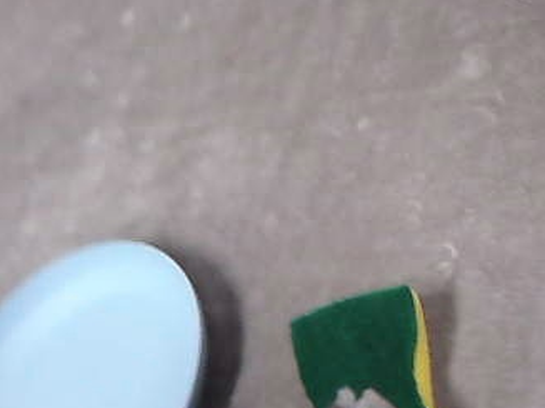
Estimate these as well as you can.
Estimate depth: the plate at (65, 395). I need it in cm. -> 48.1 cm.
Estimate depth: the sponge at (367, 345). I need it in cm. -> 35.3 cm.
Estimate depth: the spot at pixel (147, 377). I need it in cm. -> 45.3 cm.
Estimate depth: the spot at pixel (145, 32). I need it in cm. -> 68.4 cm.
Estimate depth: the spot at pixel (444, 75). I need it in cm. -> 46.6 cm.
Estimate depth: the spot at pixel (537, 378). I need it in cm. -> 32.9 cm.
